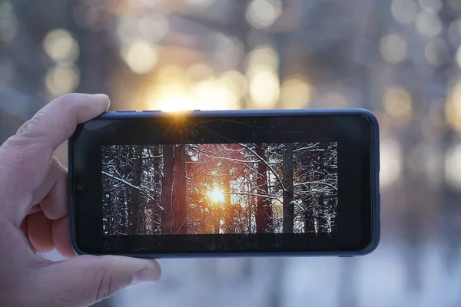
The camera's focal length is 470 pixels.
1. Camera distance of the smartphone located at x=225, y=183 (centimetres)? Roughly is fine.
around 24 centimeters
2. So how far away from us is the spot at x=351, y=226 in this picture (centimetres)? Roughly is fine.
around 24 centimeters
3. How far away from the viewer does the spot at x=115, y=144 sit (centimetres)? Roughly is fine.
around 24 centimeters
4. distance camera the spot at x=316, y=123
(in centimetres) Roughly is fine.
around 24 centimeters
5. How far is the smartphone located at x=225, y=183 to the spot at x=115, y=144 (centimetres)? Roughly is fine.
around 6 centimeters
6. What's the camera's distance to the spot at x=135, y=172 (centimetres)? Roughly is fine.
around 24 centimeters
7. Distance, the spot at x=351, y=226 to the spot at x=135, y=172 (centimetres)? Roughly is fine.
around 11 centimeters
